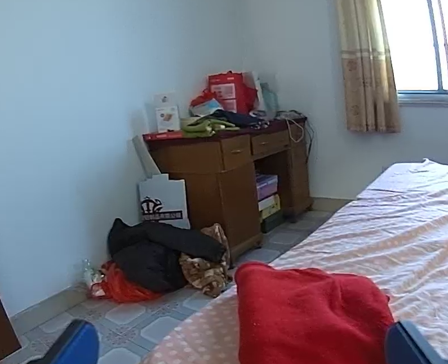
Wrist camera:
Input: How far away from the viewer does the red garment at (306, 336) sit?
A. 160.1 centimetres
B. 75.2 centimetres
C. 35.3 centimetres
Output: C
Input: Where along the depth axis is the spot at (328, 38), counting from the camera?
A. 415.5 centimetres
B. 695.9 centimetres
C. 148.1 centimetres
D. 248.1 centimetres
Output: D
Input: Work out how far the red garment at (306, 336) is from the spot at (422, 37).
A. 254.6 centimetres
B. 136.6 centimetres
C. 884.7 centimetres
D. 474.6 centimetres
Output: A
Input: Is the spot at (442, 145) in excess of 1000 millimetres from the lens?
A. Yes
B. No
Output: A
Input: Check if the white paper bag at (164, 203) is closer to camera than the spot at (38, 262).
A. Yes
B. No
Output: B
